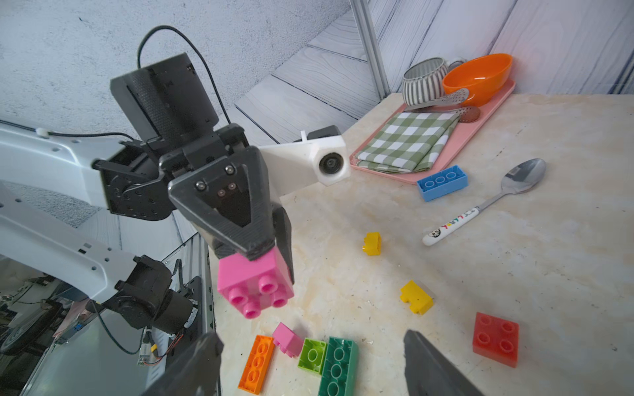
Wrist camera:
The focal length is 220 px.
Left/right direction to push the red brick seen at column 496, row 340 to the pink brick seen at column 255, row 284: left.
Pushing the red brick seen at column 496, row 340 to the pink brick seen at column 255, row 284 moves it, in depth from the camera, closer
